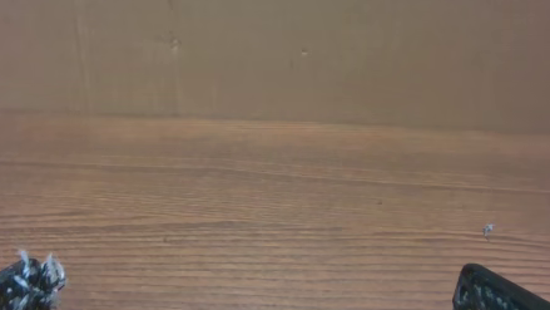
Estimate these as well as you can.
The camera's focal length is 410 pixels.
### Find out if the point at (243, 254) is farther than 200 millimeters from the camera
yes

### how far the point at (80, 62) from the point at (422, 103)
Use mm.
530

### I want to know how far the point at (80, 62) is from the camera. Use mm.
613

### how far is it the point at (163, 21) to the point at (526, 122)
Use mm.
565

